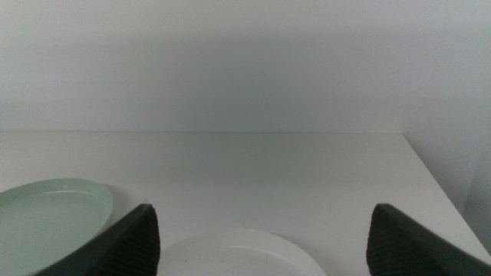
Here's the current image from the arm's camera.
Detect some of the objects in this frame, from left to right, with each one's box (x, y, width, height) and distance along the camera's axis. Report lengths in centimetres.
- light green plate: [0, 179, 113, 97], 42.4 cm
- white plate: [159, 228, 166, 48], 36.5 cm

